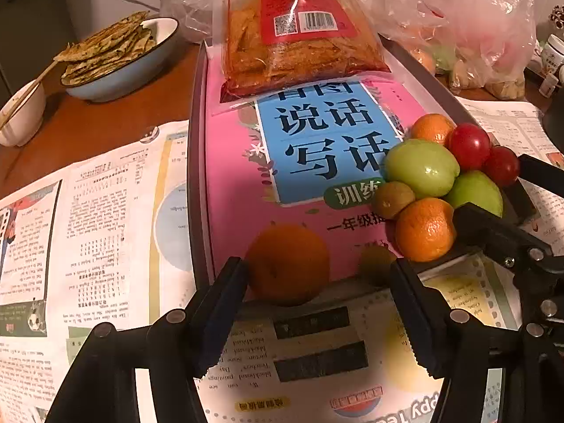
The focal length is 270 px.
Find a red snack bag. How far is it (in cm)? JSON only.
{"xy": [295, 35], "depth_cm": 22.0}
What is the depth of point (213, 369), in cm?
12.2
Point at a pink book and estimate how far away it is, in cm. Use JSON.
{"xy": [238, 172], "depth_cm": 19.2}
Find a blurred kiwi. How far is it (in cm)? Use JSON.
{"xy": [377, 265], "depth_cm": 13.8}
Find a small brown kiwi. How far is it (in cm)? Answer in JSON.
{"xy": [392, 200], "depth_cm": 16.2}
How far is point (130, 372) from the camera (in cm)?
5.7
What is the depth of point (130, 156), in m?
0.205
